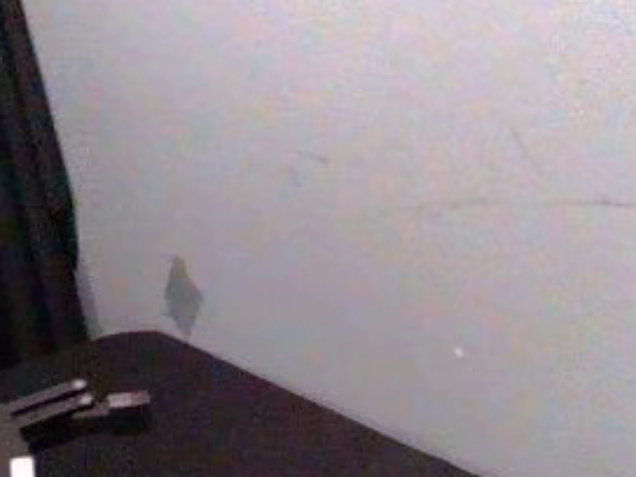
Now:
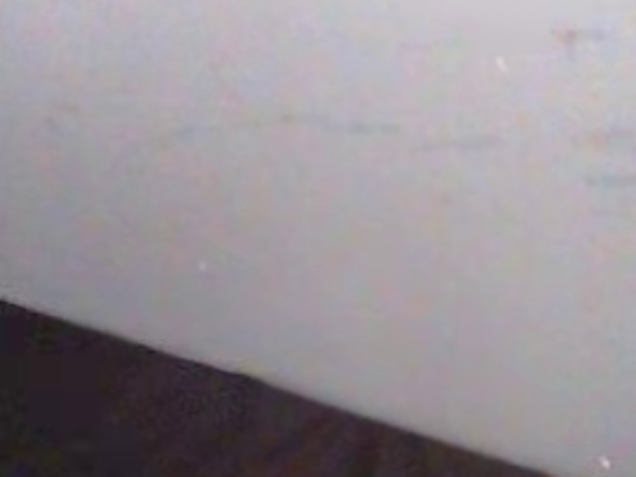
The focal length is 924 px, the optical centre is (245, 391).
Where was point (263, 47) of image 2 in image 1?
[585, 114]
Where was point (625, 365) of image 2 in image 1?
out of view
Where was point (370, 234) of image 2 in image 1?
out of view
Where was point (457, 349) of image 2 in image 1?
out of view
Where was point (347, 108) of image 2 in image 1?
out of view
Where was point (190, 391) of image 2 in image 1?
out of view
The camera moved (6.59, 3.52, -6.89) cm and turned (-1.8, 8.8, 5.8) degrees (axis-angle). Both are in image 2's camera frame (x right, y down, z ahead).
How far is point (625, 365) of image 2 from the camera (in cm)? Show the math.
In image 1: out of view, so can't triangulate
Depth by eye ≈ 42.7 cm
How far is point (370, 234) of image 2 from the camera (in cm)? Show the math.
In image 1: out of view, so can't triangulate
Depth by eye ≈ 50.6 cm
